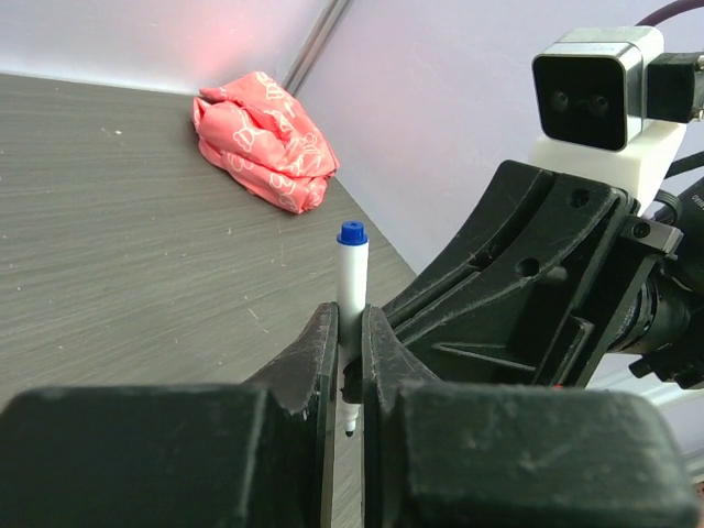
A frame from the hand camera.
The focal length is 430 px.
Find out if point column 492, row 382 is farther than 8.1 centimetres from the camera yes
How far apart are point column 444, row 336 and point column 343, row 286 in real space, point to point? 4.6 centimetres
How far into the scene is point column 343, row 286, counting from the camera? 13.6 centimetres
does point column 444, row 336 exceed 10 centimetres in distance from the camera yes
